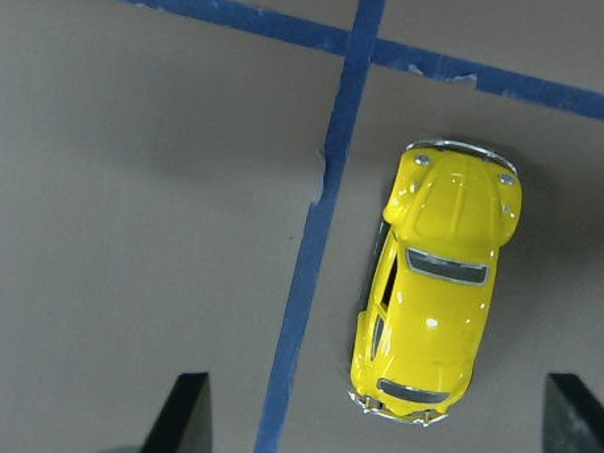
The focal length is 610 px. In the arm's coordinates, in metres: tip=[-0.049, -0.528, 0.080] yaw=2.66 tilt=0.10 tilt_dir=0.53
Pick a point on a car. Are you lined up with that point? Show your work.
Car: pixel (450, 214)
Where the gripper would land: (369, 291)
Offset right in the picture ≈ 0.028 m
Offset up in the picture ≈ 0.033 m
Picture right, in the arm's axes = (cos(yaw), sin(yaw)) = (cos(2.66), sin(2.66)) = (-0.886, 0.463)
Picture up, in the arm's axes = (-sin(yaw), cos(yaw)) = (-0.463, -0.886)
Move = offset right × picture right + offset up × picture up = 0.028 × (-0.886, 0.463) + 0.033 × (-0.463, -0.886) = (-0.040, -0.016) m
New position = tip + move = (-0.049, -0.528) + (-0.040, -0.016) = (-0.089, -0.544) m
Distance to move = √((-0.040)² + (-0.016)²) = 0.043 m
Lined up (within 0.02 m)? 0.043 ≥ 0.02, so no
